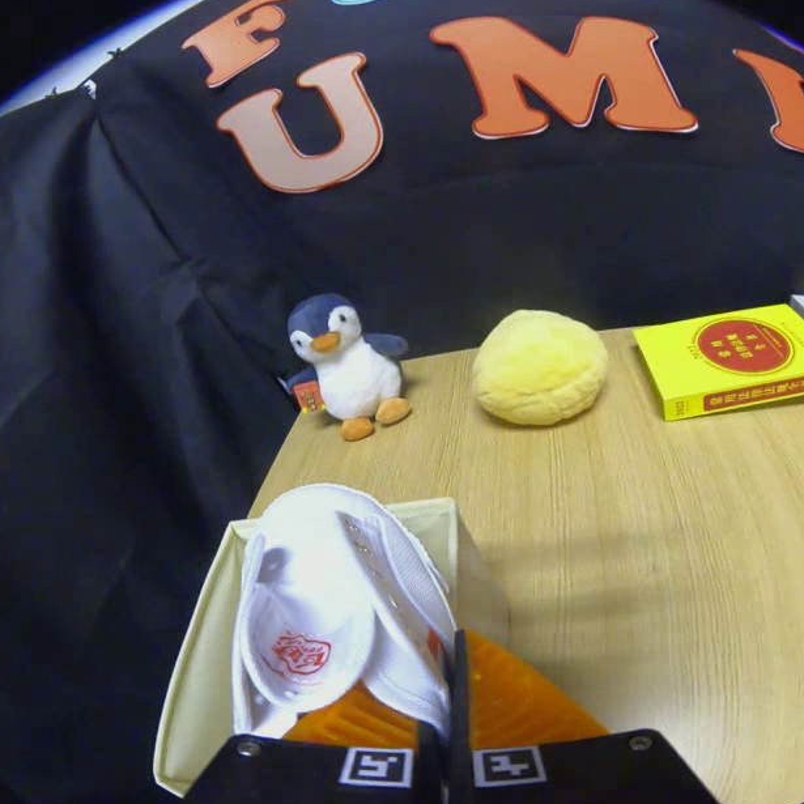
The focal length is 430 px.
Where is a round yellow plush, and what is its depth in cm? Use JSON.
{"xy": [539, 366], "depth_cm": 45.9}
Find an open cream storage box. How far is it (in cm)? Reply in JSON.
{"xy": [196, 680], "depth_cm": 20.7}
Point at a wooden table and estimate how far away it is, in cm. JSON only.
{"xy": [717, 575], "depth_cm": 32.1}
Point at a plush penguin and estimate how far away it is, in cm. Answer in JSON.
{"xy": [348, 366], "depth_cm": 56.7}
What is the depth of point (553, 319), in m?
0.496
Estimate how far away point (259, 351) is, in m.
0.924
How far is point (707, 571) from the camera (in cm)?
32.8
